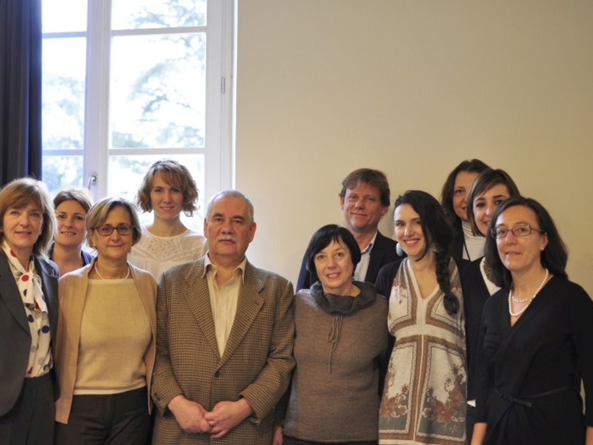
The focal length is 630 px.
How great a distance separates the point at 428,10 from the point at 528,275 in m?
1.89

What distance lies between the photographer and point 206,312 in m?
2.51

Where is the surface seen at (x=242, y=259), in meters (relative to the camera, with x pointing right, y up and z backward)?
(-0.23, -0.16, -2.69)

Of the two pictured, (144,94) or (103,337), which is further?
(144,94)

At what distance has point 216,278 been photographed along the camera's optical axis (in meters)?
2.63

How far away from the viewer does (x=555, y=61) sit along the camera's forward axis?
3457 millimetres

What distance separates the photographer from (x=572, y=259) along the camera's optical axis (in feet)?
11.2

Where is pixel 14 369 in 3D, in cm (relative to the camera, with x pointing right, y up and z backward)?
(-101, -53, -225)

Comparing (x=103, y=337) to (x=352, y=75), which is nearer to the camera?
(x=103, y=337)

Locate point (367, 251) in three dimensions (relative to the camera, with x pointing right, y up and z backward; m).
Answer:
(0.35, -0.14, -3.07)

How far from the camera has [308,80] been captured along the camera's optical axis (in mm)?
3579

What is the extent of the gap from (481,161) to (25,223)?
2288 mm

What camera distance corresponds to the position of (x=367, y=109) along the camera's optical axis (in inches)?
140

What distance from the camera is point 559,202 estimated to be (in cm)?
344

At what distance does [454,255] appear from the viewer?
2.91 meters

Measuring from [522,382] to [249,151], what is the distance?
204cm

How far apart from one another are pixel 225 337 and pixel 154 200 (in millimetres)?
998

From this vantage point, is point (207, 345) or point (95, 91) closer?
point (207, 345)

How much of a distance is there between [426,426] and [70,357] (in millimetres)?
1385

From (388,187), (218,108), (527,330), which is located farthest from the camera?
(218,108)

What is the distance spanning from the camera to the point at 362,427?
95.1 inches

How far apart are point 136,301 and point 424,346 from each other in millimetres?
1163

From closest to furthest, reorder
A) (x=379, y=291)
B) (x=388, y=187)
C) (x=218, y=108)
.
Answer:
(x=379, y=291)
(x=388, y=187)
(x=218, y=108)
